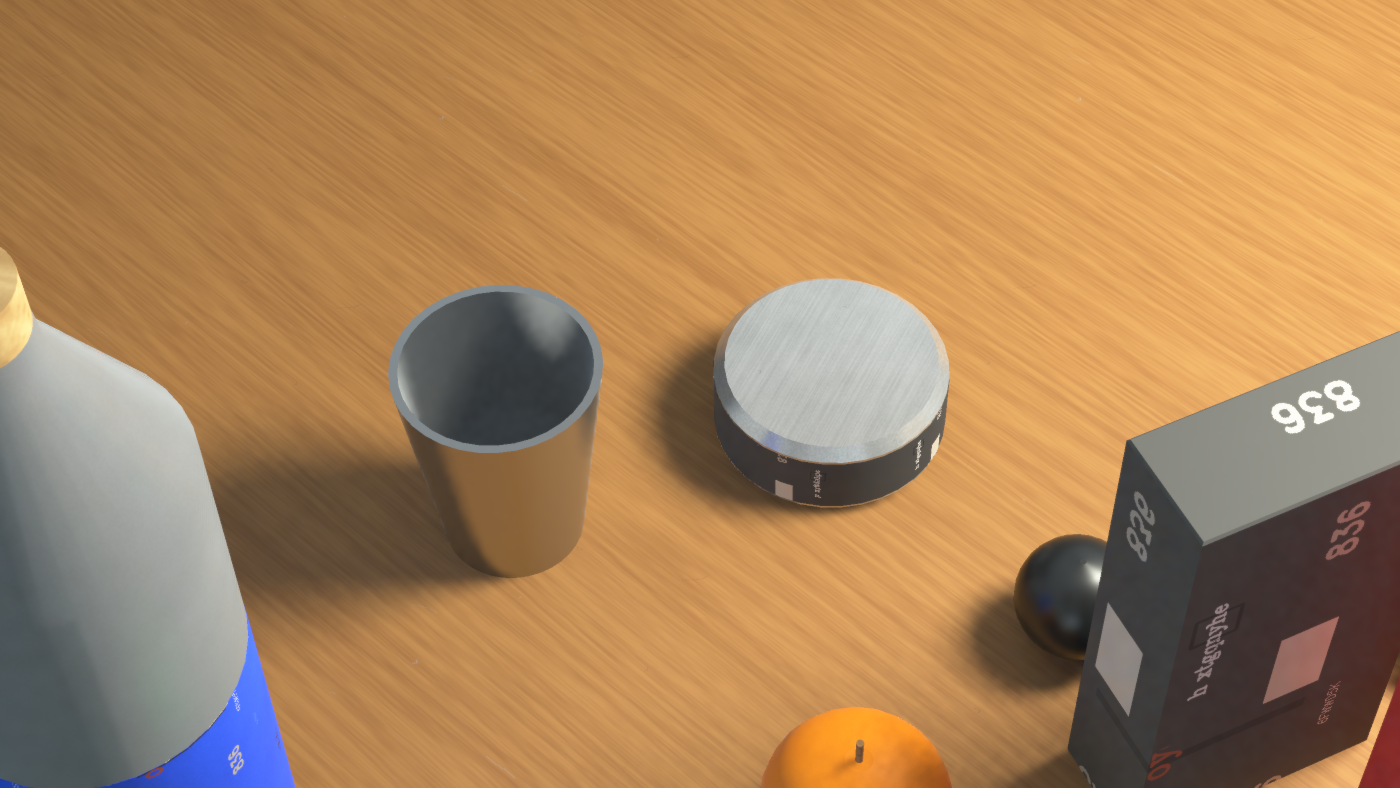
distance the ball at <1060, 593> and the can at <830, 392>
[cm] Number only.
11.5
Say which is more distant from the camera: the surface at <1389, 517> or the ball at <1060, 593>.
ball at <1060, 593>
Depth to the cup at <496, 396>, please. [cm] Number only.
91.6
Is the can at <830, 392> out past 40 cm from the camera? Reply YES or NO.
YES.
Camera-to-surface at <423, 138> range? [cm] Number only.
104.7
